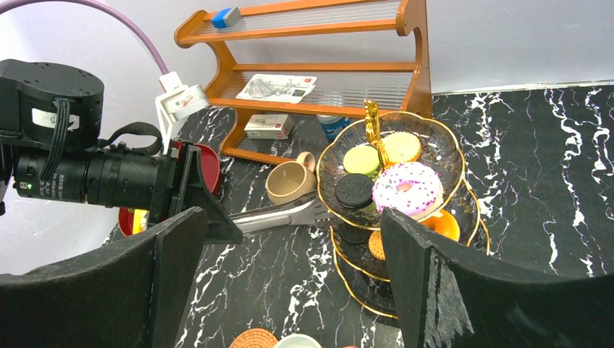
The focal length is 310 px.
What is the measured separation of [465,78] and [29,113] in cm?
74.0

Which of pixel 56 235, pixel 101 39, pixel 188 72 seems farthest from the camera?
pixel 188 72

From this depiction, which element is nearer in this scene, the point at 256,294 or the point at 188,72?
the point at 256,294

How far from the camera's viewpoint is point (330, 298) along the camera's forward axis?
52.5 centimetres

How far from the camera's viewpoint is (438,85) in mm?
722

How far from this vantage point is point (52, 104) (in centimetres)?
23.2

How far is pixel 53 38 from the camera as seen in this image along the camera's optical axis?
728mm

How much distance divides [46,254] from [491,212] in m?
0.960

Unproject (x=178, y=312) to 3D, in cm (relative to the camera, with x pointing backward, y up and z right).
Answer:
(-11.7, -5.1, -4.9)

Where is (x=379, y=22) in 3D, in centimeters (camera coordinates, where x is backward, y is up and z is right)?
(-43.6, 21.5, 10.1)

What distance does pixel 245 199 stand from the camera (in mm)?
727

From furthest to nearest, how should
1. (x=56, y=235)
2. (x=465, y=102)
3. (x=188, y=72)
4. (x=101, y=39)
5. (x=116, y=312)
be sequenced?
1. (x=188, y=72)
2. (x=101, y=39)
3. (x=56, y=235)
4. (x=465, y=102)
5. (x=116, y=312)

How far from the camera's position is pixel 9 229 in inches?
26.54

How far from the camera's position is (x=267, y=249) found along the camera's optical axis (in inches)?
24.59

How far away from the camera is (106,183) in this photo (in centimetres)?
28.0

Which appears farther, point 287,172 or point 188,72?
point 188,72

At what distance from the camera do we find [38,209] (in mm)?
717

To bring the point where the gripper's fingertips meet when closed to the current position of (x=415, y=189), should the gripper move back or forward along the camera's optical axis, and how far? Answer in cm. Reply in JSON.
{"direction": "forward", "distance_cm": 15.0}

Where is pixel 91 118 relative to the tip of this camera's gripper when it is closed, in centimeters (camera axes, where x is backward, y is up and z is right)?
(-10.7, 6.6, -17.0)

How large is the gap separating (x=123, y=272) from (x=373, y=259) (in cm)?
36.5

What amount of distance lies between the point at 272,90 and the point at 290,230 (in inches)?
11.76

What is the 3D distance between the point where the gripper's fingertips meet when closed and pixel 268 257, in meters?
0.489

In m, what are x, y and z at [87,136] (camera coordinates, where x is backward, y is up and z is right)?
(-0.260, 0.034, -0.185)

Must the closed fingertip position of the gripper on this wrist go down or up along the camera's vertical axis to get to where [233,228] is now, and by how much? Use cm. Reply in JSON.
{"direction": "down", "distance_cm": 3.8}

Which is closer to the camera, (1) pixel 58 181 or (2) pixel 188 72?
(1) pixel 58 181

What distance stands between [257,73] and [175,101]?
47.8 cm

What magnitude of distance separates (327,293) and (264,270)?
13.5cm
